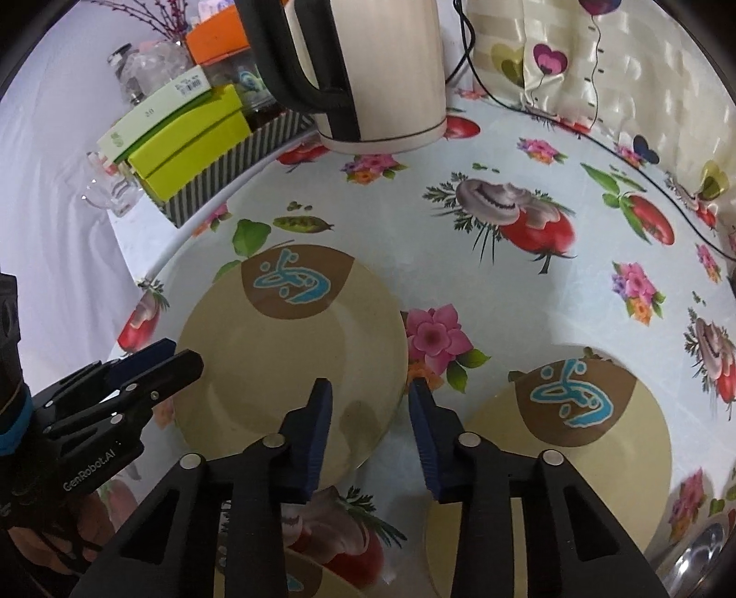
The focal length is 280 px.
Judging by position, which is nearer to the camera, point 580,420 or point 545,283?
point 580,420

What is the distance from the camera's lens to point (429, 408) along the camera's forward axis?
9.4cm

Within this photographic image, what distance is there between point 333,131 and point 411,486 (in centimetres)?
28.8

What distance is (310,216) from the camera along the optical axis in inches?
8.40

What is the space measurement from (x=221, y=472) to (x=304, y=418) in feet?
0.113

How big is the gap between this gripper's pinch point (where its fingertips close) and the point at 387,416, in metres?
0.015

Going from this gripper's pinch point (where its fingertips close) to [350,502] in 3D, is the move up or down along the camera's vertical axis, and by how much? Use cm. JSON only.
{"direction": "down", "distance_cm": 5.8}

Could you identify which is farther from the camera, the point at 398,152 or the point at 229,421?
the point at 398,152

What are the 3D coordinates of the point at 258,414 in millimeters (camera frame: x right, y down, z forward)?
(-59, 55, 139)

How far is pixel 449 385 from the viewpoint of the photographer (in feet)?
0.451

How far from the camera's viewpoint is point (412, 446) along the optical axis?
127mm

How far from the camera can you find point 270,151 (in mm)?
293

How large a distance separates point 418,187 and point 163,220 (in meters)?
0.311

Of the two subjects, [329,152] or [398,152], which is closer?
[398,152]

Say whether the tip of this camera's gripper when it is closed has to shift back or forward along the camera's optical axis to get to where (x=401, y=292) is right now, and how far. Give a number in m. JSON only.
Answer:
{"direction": "forward", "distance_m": 0.038}

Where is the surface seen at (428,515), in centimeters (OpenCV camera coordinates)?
(2.6, 8.5, 9.5)

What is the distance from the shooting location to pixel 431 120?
0.222 meters

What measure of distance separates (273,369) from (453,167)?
21.4 cm

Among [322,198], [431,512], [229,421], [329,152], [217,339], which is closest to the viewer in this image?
[431,512]

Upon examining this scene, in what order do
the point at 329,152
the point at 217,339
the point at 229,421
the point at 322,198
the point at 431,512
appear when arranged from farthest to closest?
1. the point at 329,152
2. the point at 322,198
3. the point at 217,339
4. the point at 229,421
5. the point at 431,512

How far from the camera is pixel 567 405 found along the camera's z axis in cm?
10.7

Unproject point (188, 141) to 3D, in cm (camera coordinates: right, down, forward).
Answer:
(-20.3, -19.5, 23.1)

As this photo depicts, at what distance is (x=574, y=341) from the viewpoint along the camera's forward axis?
13.2 centimetres

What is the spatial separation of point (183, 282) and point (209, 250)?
3.8cm

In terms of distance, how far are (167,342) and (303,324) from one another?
99 millimetres

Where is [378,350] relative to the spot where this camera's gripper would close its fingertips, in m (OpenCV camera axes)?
(0.005, -0.018, 0.008)

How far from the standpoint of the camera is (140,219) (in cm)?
30.7
